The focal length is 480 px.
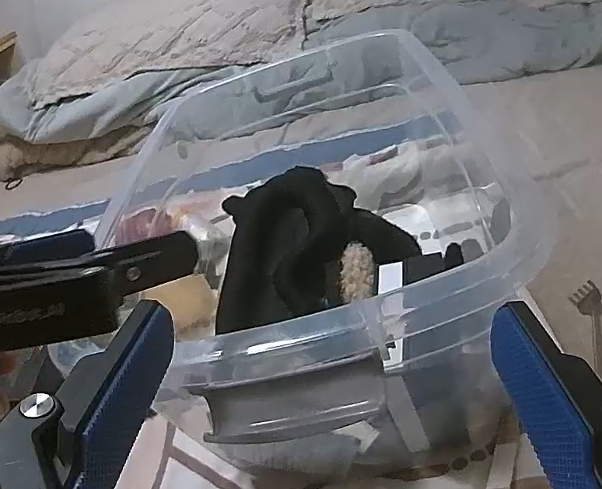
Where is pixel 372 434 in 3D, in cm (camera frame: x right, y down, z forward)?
(4.5, 12.5, 29.6)

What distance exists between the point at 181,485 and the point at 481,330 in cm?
28.6

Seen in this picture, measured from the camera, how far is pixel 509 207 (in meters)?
0.198

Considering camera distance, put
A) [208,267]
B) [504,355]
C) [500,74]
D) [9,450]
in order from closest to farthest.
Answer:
[9,450] → [504,355] → [208,267] → [500,74]

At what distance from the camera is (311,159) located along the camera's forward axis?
27.18 inches

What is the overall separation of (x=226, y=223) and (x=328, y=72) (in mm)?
246

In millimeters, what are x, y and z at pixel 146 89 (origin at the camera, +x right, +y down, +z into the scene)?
(-318, -305, 904)

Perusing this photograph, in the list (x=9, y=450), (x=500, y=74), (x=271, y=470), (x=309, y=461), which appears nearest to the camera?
(x=9, y=450)

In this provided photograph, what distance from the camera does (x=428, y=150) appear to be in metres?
0.569

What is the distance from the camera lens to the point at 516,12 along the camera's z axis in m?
0.746

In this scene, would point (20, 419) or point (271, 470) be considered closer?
point (20, 419)

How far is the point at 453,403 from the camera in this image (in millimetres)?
275

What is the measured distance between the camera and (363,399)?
0.199 metres

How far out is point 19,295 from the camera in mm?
123

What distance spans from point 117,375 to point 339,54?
1.471 feet

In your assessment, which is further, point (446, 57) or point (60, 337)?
point (446, 57)

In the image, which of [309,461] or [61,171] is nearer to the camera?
[309,461]

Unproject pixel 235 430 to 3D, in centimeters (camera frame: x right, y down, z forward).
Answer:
(-3.1, 8.6, 20.8)

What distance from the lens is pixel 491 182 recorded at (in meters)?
0.226

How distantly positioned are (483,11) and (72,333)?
0.877 m

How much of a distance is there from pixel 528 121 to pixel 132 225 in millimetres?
568

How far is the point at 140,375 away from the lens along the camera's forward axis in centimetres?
10.4

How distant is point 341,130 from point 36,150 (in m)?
0.744
